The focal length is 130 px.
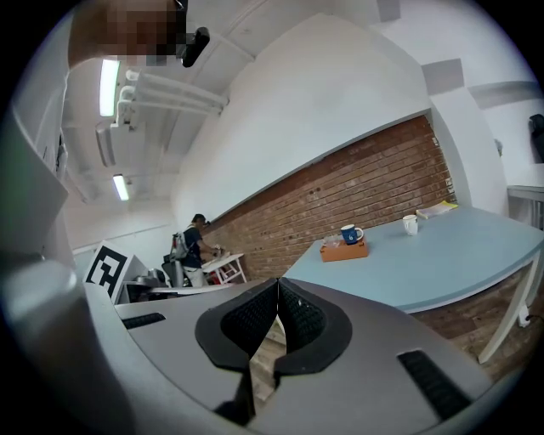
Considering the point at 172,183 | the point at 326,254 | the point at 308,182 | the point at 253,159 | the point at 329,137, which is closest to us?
the point at 326,254

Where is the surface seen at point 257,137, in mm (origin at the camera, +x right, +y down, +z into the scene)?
(-197, -800, 1178)

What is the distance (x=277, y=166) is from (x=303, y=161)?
248 mm

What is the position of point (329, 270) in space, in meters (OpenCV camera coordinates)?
(0.253, 0.265, 0.578)

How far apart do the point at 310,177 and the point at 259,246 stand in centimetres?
105.4

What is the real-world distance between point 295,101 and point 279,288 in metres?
1.315

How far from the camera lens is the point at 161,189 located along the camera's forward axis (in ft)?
10.166

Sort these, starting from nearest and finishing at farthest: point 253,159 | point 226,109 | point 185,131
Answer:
point 253,159 < point 226,109 < point 185,131

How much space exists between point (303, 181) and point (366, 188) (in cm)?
53.3

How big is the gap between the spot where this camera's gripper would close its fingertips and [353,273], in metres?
0.515

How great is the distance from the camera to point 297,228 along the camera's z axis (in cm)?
126.8

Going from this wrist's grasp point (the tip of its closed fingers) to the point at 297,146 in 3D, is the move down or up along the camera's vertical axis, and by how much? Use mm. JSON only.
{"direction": "up", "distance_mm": 621}

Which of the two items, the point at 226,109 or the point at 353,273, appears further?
the point at 226,109

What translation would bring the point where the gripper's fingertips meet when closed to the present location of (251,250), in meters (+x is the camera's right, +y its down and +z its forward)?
(-0.361, 0.424, 1.649)

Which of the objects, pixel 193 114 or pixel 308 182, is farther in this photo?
pixel 193 114

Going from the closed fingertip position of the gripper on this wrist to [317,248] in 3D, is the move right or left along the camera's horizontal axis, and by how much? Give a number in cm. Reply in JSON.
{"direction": "right", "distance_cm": 31.3}

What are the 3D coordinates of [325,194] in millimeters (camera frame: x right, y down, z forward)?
(406, -189, 1055)

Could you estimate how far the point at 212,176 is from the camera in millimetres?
1790

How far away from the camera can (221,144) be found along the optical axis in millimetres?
1540

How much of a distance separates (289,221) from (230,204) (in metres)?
0.819

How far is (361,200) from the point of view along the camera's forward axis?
894mm

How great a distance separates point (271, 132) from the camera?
1079 millimetres

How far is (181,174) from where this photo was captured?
2.654 metres

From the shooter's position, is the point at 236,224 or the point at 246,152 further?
the point at 236,224

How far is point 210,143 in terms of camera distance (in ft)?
5.569

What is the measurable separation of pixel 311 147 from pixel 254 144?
62.3 cm

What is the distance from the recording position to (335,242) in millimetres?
685
